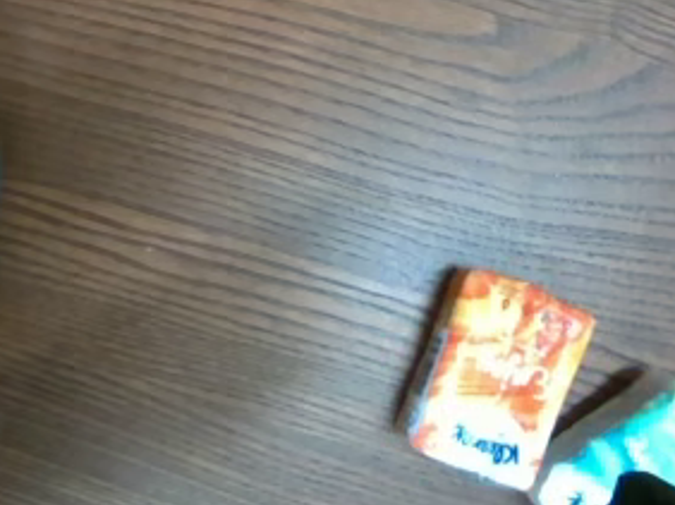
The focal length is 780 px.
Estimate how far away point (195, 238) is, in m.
0.33
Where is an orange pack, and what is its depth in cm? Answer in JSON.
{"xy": [496, 372], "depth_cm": 30.4}
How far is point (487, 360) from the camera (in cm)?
30.5
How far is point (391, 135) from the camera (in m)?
0.33
